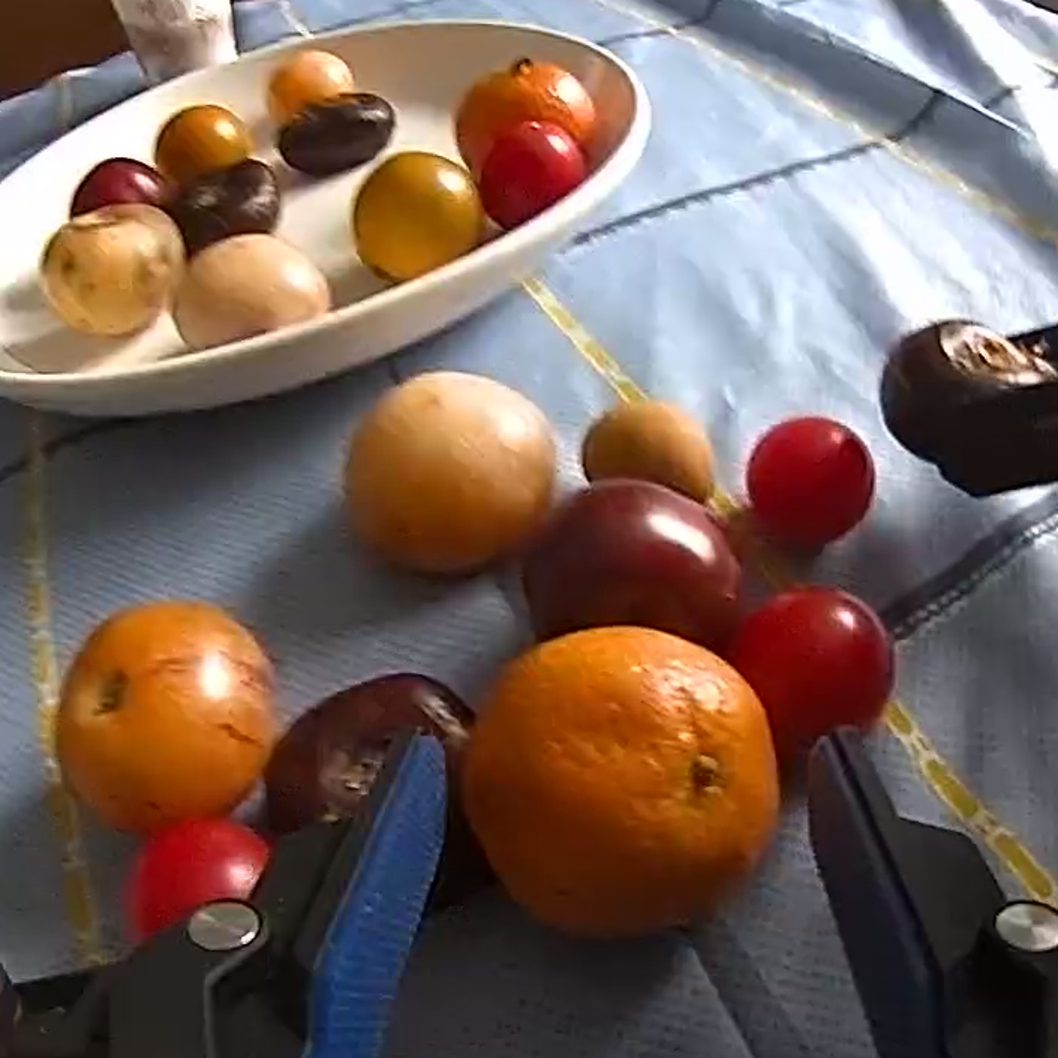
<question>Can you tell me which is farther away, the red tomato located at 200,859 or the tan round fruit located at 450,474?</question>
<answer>the tan round fruit</answer>
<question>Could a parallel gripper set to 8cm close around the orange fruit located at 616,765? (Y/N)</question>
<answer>Y</answer>
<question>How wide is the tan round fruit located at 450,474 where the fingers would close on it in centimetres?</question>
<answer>4.3cm</answer>
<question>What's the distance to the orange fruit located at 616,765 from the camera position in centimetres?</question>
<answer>11.8cm</answer>
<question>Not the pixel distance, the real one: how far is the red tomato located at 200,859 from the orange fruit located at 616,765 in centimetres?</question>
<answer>6.8cm</answer>
